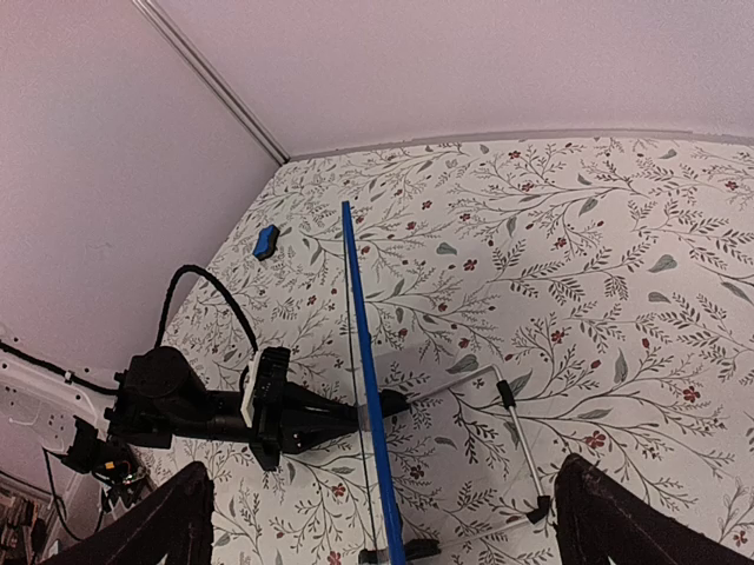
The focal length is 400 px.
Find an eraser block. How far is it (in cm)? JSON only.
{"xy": [265, 241], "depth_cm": 71.3}
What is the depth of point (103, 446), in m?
0.55
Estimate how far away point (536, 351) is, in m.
0.35
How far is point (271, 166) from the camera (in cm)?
99.3
